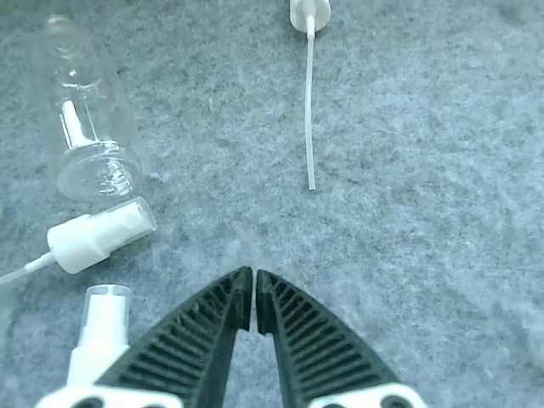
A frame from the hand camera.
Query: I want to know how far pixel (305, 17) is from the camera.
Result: 21.1 centimeters
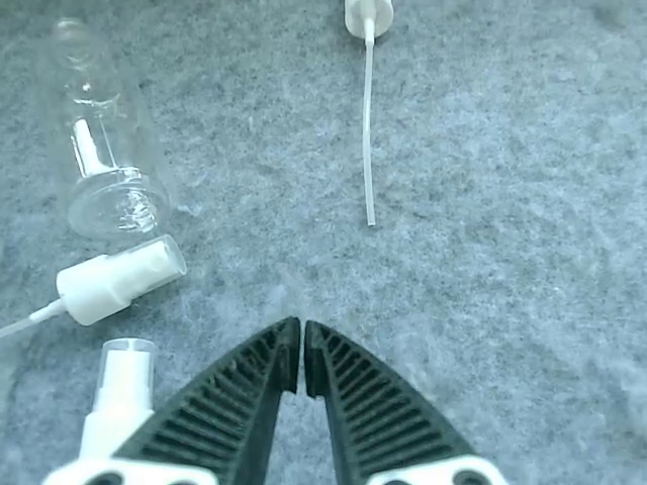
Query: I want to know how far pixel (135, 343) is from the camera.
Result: 16.9 centimeters
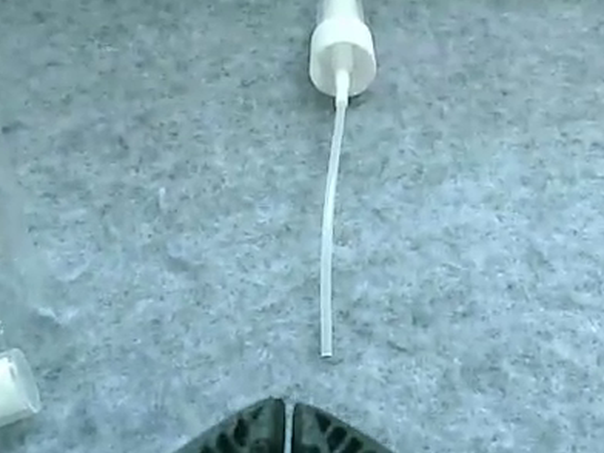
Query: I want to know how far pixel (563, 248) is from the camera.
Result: 20.5 centimeters
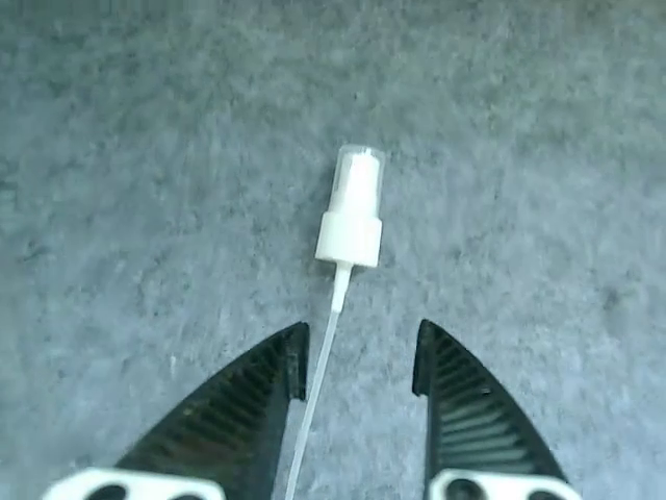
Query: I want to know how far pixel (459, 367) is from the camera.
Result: 10.7 centimeters
